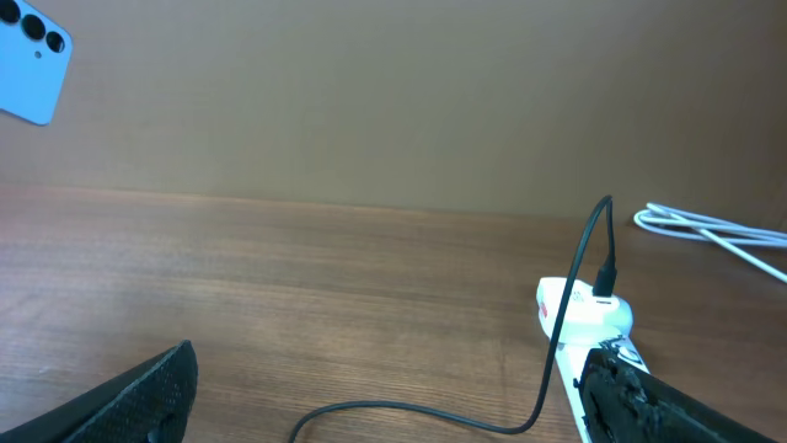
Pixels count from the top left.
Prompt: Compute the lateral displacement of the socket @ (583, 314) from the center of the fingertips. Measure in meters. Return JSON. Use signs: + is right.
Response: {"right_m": 0.158}

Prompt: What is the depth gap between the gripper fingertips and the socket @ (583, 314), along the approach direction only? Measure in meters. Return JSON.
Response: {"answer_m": 0.194}

